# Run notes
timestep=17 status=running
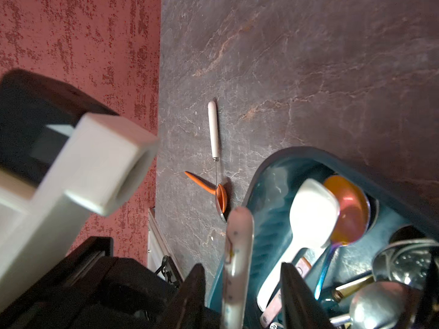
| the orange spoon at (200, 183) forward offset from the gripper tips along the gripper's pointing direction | 24.6 centimetres |
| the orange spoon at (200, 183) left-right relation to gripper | left |
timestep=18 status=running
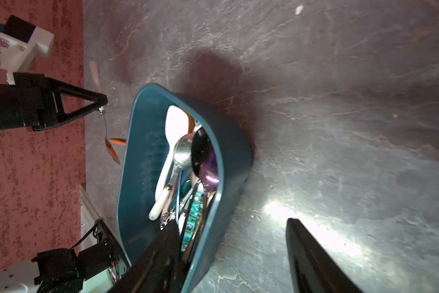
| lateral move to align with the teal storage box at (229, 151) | left: 0.4 centimetres |
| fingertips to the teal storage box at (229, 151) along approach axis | 6.7 centimetres |
